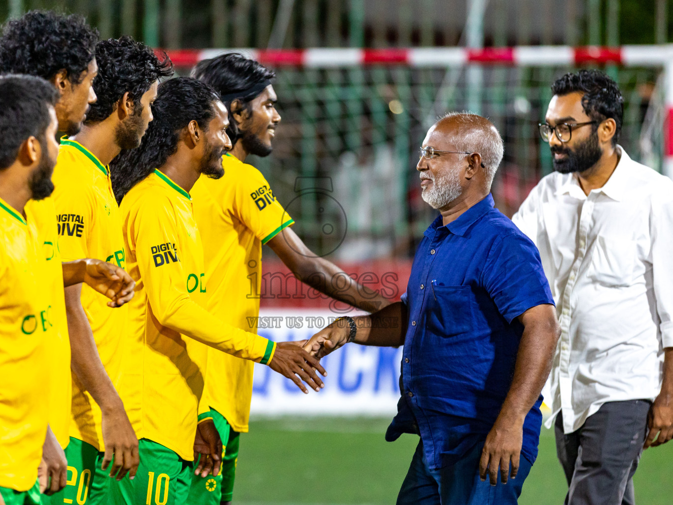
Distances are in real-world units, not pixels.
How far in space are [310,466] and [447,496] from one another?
6.57m

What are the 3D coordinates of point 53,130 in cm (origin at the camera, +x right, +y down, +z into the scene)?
(-81, -35, 468)

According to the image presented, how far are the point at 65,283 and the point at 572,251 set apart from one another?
315 centimetres

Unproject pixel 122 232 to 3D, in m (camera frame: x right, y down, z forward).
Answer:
(-0.80, -0.08, 6.06)

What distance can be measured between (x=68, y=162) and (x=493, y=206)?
1.76m

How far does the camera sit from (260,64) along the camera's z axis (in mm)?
8138

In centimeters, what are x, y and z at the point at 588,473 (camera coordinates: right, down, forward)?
(110, 97, 717)

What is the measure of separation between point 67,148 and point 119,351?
80cm

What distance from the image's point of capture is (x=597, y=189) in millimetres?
7694

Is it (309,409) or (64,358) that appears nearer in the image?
(64,358)

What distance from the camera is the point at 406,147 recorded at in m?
20.1

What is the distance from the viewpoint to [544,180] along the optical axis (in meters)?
8.16

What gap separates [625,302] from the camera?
7336mm

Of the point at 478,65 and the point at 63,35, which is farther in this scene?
the point at 478,65

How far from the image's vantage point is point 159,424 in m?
6.33

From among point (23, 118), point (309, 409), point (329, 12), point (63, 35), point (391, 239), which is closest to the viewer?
point (23, 118)

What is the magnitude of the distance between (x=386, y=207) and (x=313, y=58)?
4080 mm

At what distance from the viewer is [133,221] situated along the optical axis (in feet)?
20.7

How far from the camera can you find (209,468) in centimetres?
713

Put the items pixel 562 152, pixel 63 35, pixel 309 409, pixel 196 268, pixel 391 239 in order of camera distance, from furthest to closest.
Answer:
pixel 391 239 → pixel 309 409 → pixel 562 152 → pixel 196 268 → pixel 63 35

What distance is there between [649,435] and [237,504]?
4.10 meters

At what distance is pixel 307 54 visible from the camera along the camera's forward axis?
16.0 meters

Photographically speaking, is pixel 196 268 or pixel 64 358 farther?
pixel 196 268
